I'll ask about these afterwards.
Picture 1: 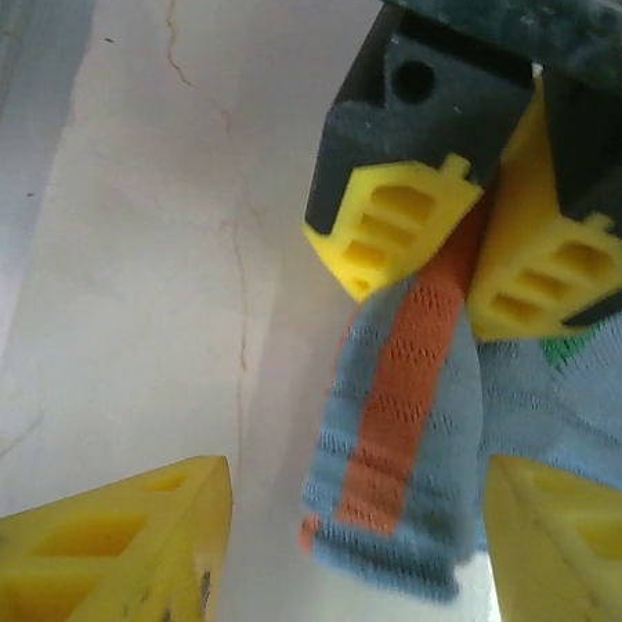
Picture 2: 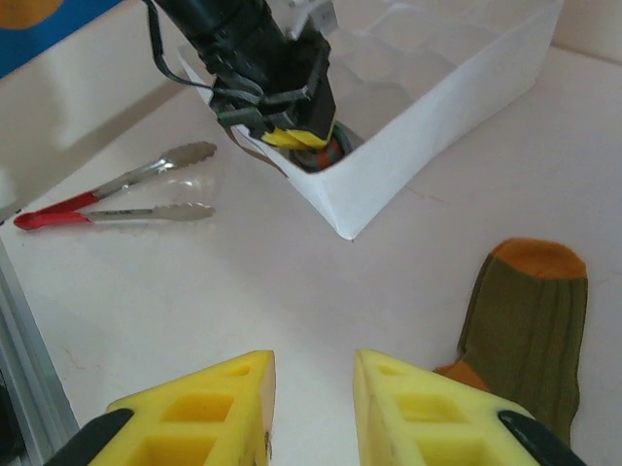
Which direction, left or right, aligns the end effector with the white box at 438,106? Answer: Going by the photo, right.
